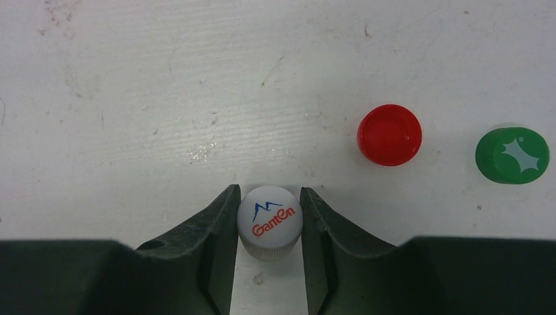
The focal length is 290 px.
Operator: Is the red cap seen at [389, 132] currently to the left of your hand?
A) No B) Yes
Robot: A)
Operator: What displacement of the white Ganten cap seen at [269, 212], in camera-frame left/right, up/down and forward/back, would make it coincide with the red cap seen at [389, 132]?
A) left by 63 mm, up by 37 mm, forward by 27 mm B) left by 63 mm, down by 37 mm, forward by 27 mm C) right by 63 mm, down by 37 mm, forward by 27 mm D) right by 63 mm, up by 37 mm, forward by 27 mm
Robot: D)
